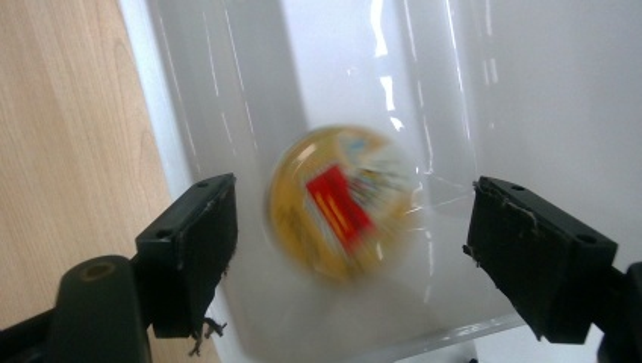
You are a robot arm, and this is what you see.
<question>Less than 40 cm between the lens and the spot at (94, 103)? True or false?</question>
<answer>true</answer>
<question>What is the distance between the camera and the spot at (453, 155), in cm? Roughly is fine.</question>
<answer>Estimated at 24 cm.</answer>
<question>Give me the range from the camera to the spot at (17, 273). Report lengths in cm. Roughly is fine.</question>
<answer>Somewhere near 22 cm.</answer>
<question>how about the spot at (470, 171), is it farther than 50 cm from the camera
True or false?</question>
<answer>false</answer>
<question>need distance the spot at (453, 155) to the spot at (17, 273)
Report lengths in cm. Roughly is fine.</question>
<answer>Somewhere around 31 cm.</answer>
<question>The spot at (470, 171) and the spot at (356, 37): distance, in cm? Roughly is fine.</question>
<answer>It comes to 13 cm.</answer>
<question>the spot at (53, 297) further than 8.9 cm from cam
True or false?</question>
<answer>true</answer>
